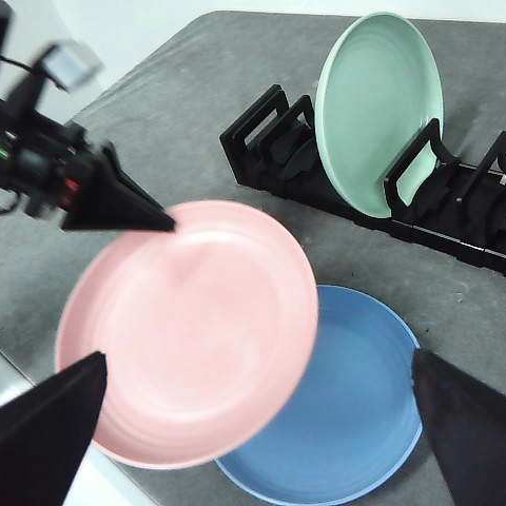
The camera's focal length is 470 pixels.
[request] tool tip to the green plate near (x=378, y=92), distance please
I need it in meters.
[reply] ~0.435 m.
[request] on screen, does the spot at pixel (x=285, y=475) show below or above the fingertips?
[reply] Below.
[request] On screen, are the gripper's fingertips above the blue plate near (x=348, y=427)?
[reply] Yes.
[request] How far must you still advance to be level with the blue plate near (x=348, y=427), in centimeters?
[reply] ~20.9 cm.
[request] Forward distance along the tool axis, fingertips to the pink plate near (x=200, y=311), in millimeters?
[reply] ~227 mm.
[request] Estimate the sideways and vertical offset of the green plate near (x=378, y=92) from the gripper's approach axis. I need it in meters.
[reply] Right 0.123 m, up 0.047 m.
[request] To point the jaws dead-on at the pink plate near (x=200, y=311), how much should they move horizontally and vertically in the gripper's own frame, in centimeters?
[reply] Left 4.6 cm, down 10.7 cm.
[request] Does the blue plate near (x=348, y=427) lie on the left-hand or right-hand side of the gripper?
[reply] Right.
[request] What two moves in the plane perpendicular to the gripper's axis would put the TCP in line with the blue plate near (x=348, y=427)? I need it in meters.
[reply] Right 0.073 m, down 0.205 m.
